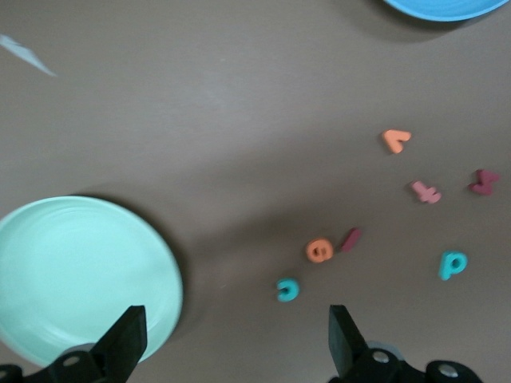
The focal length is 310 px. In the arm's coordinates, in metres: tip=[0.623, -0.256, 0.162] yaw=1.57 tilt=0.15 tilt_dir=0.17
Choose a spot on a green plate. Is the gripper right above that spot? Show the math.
Green plate: at (82, 259)
Spot straight below the gripper: (243, 216)
Offset right in the picture ≈ -0.169 m
Offset up in the picture ≈ -0.038 m
Picture right, in the arm's axes = (cos(yaw), sin(yaw)) = (cos(1.57), sin(1.57)) = (0.001, 1.000)
Picture up, in the arm's axes = (-sin(yaw), cos(yaw)) = (-1.000, 0.001)
Move = offset right × picture right + offset up × picture up = -0.169 × (0.001, 1.000) + (-0.038) × (-1.000, 0.001) = (0.038, -0.169) m
Target = tip + move = (0.623, -0.256) + (0.038, -0.169) = (0.661, -0.425) m
Distance to move = √(0.038² + (-0.169)²) = 0.173 m
Lined up (within 0.02 m)? 0.173 ≥ 0.02, so no
